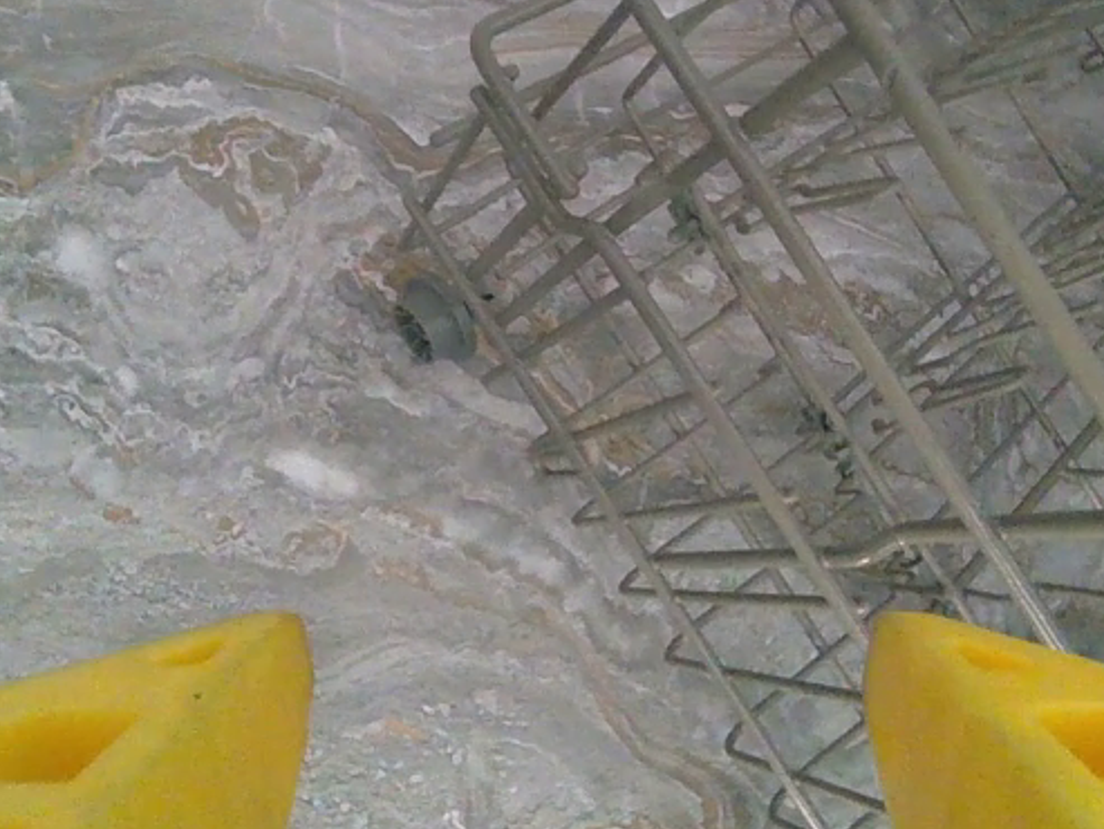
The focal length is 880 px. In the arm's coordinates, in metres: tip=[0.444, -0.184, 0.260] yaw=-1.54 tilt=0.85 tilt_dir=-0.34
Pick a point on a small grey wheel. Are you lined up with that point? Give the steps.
Small grey wheel: at (433, 319)
Where the gripper would land if lowered vertically: (326, 639)
Offset right in the image ≈ 0.022 m
Offset up in the image ≈ 0.107 m
Image right, in the arm's axes = (cos(yaw), sin(yaw)) = (cos(-1.54), sin(-1.54)) = (0.031, -1.000)
Image up, in the arm's axes = (-sin(yaw), cos(yaw)) = (1.000, 0.031)
Move = offset right × image right + offset up × image up = 0.022 × (0.031, -1.000) + 0.107 × (1.000, 0.031) = (0.108, -0.019) m
Goal = tip + move = (0.444, -0.184) + (0.108, -0.019) = (0.552, -0.203) m
Distance to move = √(0.108² + (-0.019)²) = 0.110 m
Lined up (within 0.02 m)? 0.110 ≥ 0.02, so no
